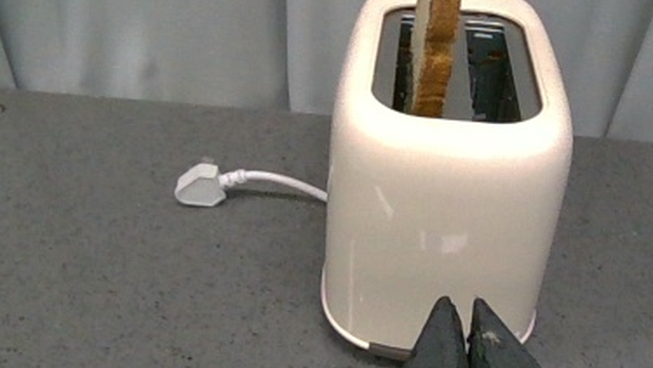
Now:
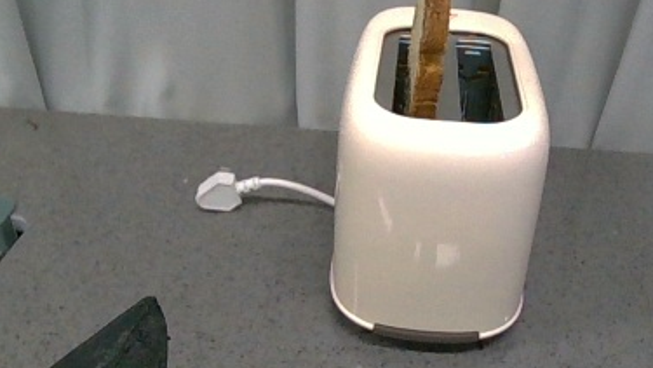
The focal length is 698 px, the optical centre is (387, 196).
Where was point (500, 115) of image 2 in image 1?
[516, 111]
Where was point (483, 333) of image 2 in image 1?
hidden
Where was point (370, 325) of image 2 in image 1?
[365, 344]
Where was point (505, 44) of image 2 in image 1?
[521, 27]
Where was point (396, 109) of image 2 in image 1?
[397, 100]
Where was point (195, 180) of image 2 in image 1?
[176, 171]
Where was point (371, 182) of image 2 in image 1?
[368, 186]
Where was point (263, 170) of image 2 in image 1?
[251, 159]
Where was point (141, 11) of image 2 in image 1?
out of view
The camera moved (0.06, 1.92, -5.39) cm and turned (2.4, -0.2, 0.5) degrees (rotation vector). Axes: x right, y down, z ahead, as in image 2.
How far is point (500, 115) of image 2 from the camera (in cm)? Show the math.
Same point in image 1: (516, 111)
Lens distortion: small
Without the rotation = (516, 111) rotated by (-2.4, 0.2, -0.5) degrees = (517, 139)
Disparity in y = 139 - 115 = 24 px
Pixels from centre = 139 - 196 = -57 px
Depth = (focal length * move down - pixels from centre * move ahead) / disparity = (698 * 1.92 - (-57) * (-5.39)) / 24 = (1340.16 - 307.23) / 24 = 1032.93 / 24 = 43.0 cm
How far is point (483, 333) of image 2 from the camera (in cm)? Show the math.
Same point in image 1: hidden, so can't triangulate
Depth ≈ 46.8 cm
